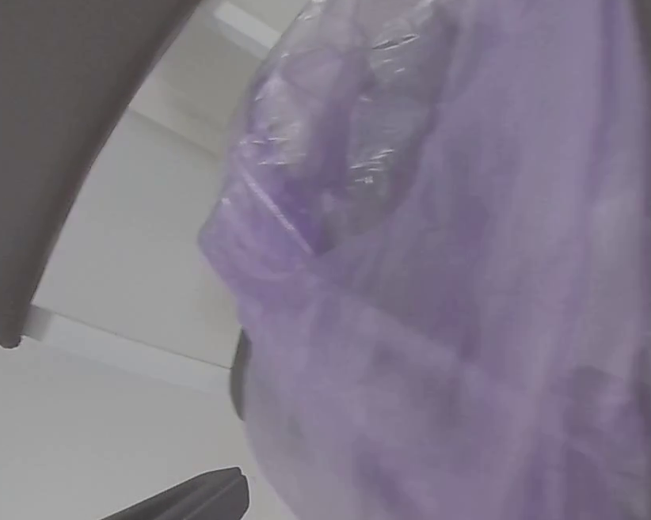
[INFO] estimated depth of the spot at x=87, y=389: 23.5 inches.
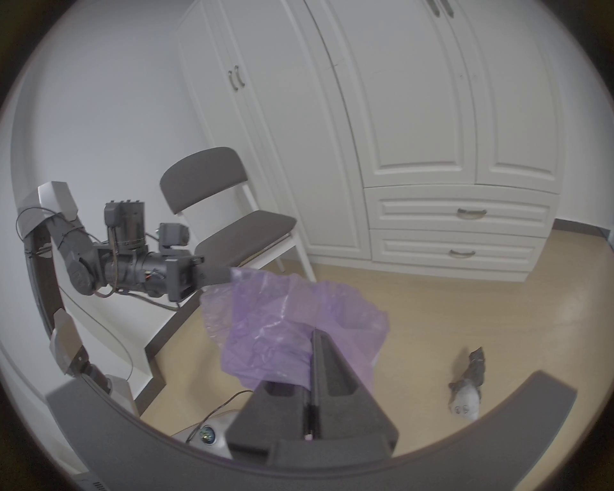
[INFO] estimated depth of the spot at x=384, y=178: 20.7 inches.
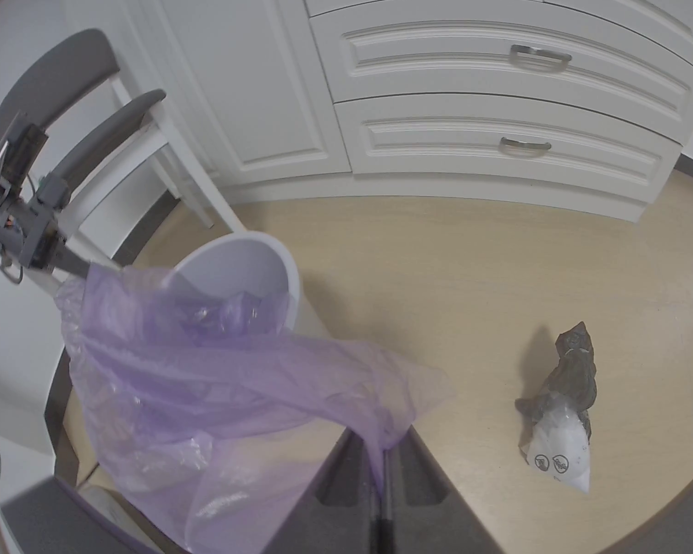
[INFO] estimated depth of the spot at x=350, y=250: 21.3 inches.
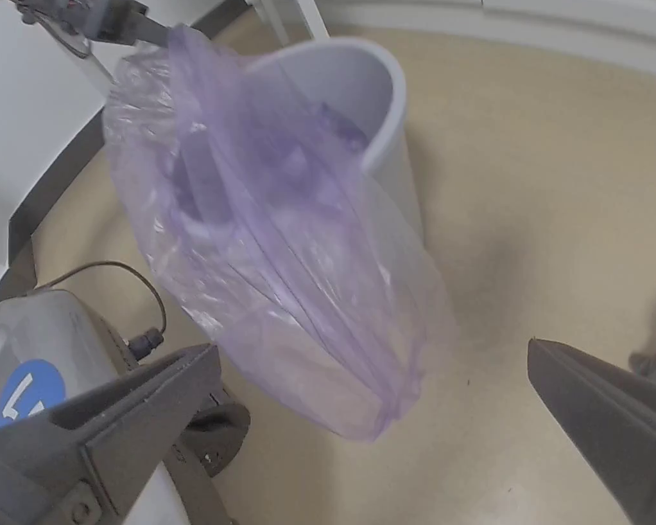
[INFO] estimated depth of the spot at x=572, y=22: 14.5 inches.
